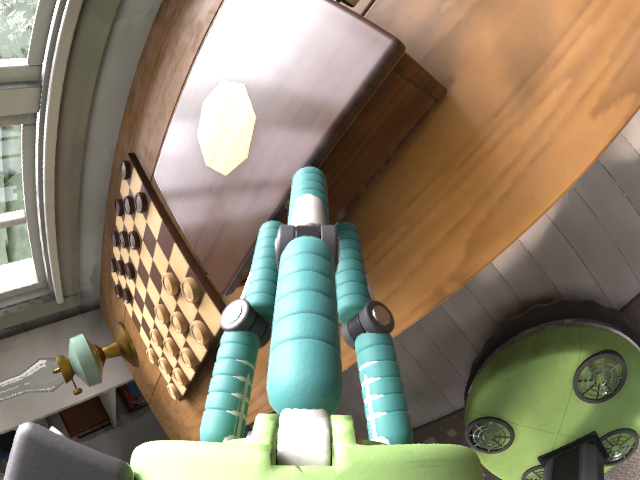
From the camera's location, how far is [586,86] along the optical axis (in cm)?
10.9

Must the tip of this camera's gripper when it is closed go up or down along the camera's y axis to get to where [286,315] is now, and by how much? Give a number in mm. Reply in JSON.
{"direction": "down", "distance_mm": 18}

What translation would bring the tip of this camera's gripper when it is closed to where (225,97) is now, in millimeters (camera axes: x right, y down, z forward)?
(-44, -71, 15)

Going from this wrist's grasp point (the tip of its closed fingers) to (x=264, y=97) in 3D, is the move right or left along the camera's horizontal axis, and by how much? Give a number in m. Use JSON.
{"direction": "left", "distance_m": 0.020}

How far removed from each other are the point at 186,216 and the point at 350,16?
15.0 cm

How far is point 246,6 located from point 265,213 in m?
0.109

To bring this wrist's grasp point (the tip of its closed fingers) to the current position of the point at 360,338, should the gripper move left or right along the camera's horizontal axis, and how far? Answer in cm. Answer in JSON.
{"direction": "right", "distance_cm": 1.9}

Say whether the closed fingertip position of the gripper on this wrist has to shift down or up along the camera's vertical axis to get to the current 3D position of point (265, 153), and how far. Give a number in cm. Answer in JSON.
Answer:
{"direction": "up", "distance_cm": 3.6}

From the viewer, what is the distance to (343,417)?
4.6 cm

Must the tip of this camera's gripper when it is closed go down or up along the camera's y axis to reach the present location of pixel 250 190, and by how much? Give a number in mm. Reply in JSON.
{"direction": "up", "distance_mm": 21}

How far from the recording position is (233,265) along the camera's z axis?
0.169m

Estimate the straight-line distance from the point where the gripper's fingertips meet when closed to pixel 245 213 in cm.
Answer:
4.0

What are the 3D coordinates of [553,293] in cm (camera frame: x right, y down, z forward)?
(64.3, 14.7, 70.2)

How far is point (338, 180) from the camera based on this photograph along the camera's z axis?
0.527 ft

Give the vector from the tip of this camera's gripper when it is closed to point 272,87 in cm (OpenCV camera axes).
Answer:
(-1.6, -6.5, -0.4)

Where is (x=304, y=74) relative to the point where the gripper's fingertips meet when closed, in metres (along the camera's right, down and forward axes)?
(-0.002, -0.065, -0.015)

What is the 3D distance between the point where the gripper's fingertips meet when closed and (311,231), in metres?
0.050

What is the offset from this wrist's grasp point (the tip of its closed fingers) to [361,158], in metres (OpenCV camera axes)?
(0.026, -0.038, 0.024)

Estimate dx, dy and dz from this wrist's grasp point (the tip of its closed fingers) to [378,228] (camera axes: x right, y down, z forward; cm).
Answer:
(4.2, -0.4, 6.9)

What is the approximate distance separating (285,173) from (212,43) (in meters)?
0.095
